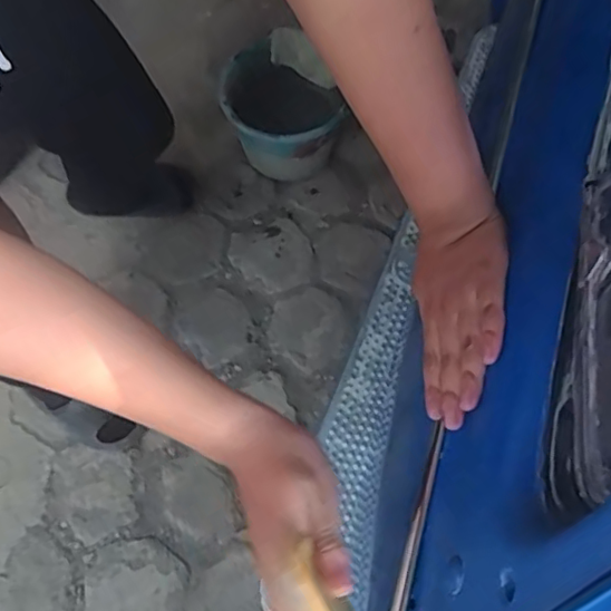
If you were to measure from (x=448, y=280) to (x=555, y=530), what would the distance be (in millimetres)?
209

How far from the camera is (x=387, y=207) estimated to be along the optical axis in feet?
4.793

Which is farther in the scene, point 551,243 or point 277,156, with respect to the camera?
point 277,156

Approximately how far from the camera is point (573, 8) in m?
0.601

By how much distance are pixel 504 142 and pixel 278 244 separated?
0.855 meters

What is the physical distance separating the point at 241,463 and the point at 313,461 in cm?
4.9

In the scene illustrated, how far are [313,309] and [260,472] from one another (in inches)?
37.48

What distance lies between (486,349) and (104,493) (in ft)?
3.132

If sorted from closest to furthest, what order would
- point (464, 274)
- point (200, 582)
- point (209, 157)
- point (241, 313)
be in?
point (464, 274), point (200, 582), point (241, 313), point (209, 157)

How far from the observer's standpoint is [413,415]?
1.063m

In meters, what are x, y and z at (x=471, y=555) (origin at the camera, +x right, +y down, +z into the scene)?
(0.112, 0.170, 0.427)

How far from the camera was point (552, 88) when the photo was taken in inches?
22.81

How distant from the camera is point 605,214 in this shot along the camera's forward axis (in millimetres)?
445

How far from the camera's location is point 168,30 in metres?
1.642

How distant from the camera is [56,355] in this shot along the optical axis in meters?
0.417

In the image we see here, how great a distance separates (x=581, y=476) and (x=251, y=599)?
91.5cm

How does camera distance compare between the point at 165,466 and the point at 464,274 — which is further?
the point at 165,466

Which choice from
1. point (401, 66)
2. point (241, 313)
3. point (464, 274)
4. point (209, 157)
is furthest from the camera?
point (209, 157)

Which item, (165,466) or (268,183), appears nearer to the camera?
(165,466)

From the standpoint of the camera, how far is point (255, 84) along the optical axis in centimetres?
135.4

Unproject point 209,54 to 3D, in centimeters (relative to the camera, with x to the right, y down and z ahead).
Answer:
(-25.3, -65.9, 164.9)

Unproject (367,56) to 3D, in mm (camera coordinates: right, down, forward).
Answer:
(38, -151, 382)

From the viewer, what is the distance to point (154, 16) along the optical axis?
1.642 m
